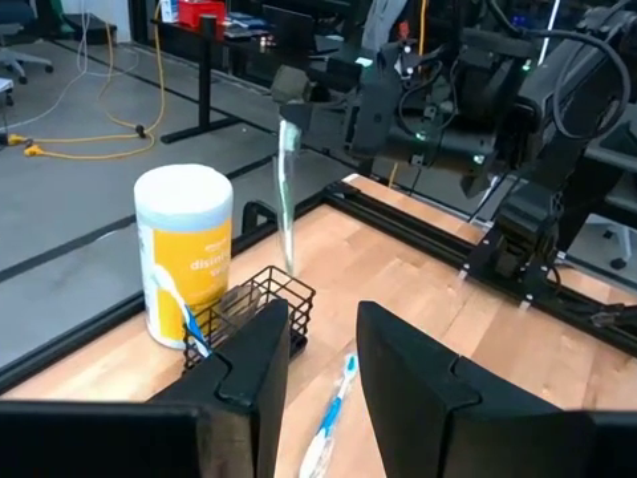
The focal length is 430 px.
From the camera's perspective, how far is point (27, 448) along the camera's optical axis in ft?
0.11

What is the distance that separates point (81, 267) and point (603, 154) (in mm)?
1877

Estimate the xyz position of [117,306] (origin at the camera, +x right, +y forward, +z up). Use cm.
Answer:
(-27.2, 55.6, -9.1)

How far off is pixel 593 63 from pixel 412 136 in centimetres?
24.8

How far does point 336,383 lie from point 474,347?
0.23 m

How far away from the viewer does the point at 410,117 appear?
1.347ft

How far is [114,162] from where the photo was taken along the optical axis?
2.60 meters

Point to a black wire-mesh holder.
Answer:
[267, 295]

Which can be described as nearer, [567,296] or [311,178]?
[567,296]

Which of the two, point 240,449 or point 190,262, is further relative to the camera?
point 190,262

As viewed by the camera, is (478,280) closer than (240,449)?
No

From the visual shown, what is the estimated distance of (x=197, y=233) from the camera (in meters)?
0.44

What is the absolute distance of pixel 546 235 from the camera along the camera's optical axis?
0.71 m

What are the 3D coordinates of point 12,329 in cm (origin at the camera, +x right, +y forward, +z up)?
(-112.7, 147.5, -33.5)

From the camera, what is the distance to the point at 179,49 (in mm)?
4483

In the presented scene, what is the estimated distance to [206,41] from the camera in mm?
2450

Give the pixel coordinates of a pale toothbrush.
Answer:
(287, 199)

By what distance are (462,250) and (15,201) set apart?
226.1cm

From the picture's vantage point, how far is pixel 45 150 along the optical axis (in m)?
2.57
